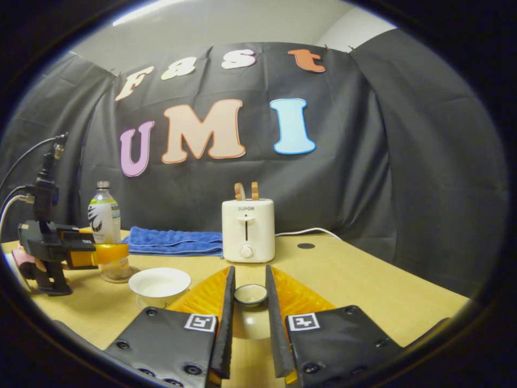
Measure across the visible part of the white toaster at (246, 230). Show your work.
Real span ≈ 13.2 cm
Edge pixels: (222, 231), (274, 230)
Apparent span = √((274 - 222)² + (231 - 230)²) = 52 px
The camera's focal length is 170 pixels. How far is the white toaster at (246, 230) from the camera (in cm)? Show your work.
Distance = focal length · real span / apparent span = 170 · 13.2 / 52 = 43.2 cm
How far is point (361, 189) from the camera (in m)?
0.678
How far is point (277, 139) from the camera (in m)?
0.723
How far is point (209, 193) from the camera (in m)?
0.759
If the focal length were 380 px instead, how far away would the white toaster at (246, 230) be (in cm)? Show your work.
Distance = focal length · real span / apparent span = 380 · 13.2 / 52 = 96.5 cm
